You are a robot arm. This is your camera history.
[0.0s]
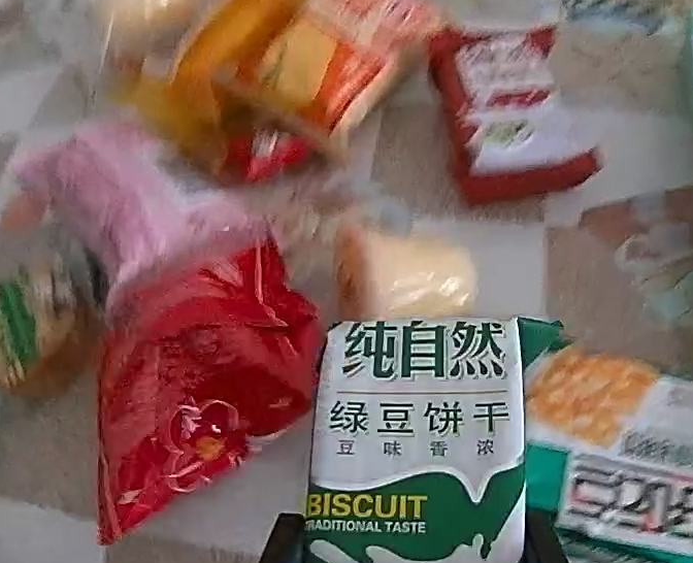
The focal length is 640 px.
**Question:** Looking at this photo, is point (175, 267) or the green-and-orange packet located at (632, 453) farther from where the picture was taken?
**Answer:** point (175, 267)

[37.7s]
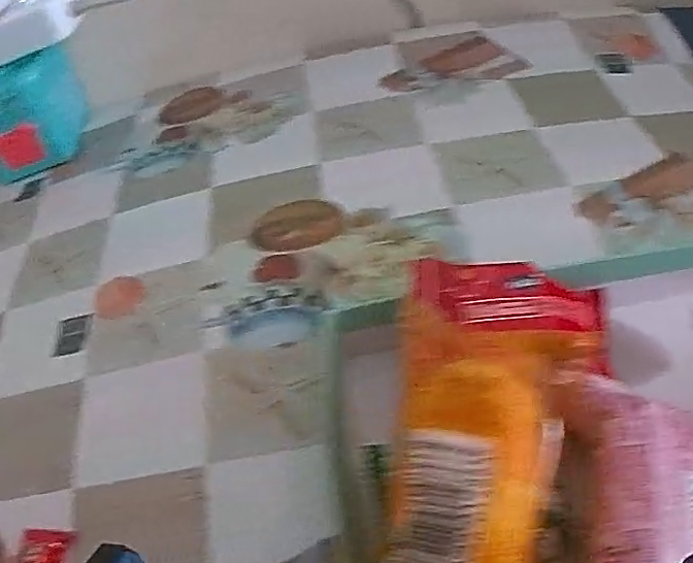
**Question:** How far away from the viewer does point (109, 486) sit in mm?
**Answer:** roughly 259 millimetres

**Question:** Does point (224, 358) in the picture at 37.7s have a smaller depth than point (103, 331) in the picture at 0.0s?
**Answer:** no

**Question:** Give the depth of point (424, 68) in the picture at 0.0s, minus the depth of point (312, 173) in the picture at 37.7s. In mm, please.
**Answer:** -104 millimetres

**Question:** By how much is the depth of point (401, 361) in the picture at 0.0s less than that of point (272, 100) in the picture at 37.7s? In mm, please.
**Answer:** 324 millimetres

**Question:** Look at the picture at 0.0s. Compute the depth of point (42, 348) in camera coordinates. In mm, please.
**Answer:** roughly 208 millimetres

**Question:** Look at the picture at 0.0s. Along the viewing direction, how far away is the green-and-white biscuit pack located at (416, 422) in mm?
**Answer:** roughly 112 millimetres

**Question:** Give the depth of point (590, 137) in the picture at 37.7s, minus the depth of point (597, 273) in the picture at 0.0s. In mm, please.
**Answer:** 157 millimetres

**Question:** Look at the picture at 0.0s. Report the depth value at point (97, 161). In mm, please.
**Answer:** roughly 224 millimetres

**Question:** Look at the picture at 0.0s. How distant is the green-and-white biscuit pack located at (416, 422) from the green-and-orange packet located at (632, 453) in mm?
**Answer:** roughly 71 millimetres

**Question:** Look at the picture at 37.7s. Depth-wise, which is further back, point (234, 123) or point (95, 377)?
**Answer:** point (234, 123)

